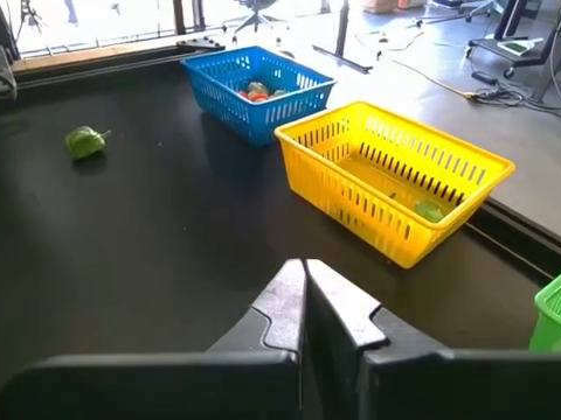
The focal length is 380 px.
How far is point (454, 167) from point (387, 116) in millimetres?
77

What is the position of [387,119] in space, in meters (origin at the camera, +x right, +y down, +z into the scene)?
(0.099, -0.084, 0.352)

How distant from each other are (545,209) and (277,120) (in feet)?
5.86

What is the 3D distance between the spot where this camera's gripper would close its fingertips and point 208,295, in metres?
0.16

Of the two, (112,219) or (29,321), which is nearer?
(29,321)

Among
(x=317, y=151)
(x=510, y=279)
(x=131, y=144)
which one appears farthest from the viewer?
(x=131, y=144)

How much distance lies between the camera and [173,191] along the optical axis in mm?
340

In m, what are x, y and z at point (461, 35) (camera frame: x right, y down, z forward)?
(1.785, -1.727, 3.754)

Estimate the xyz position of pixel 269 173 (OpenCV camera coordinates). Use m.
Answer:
(-0.011, -0.036, 0.368)

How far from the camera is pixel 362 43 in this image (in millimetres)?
3480

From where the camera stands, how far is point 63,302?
0.804 ft

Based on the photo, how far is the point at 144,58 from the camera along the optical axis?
573 mm

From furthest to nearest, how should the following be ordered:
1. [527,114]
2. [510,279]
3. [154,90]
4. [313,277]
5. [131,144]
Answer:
[527,114], [154,90], [131,144], [510,279], [313,277]

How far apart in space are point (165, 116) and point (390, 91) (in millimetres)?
2522

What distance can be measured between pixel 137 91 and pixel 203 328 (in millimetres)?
395

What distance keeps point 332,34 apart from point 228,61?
336.1 centimetres

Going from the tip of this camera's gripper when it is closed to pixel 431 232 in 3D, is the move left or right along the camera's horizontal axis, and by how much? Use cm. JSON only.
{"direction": "right", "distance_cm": 8.5}

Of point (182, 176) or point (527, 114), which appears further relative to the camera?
point (527, 114)

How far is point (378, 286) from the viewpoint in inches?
10.40

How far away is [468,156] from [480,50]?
3791 millimetres

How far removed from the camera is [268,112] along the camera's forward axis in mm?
371

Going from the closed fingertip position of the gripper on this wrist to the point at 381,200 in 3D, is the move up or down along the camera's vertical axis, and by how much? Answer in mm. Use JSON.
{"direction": "up", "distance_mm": 25}

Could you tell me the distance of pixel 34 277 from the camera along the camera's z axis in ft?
0.85

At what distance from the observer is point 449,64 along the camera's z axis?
10.195 ft

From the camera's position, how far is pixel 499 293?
10.35 inches

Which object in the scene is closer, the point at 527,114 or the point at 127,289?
the point at 127,289

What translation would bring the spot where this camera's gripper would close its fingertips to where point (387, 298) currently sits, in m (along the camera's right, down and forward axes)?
(0.064, 0.041, 0.148)
